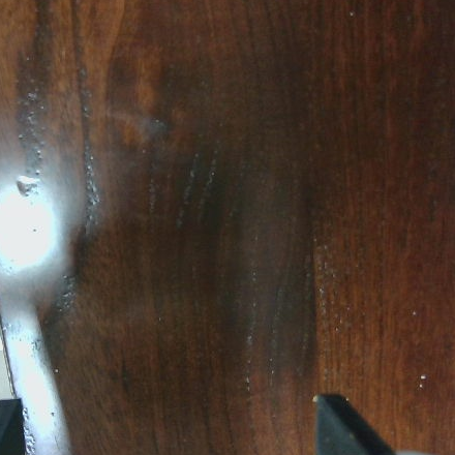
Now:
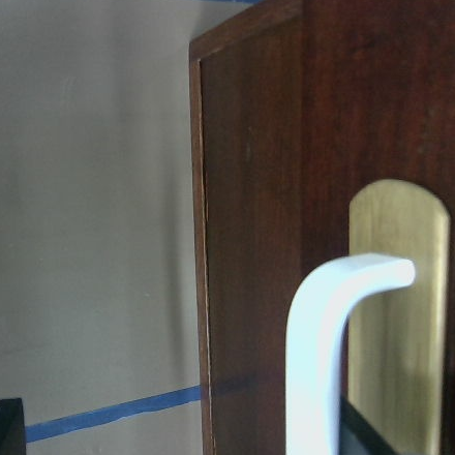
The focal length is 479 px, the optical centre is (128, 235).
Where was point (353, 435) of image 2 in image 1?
on the gripper
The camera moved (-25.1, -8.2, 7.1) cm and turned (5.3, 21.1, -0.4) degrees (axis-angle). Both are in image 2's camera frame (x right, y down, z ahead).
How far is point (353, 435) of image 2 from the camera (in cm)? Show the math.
In image 1: it moves with the camera, so can't triangulate
Depth ≈ 12.0 cm
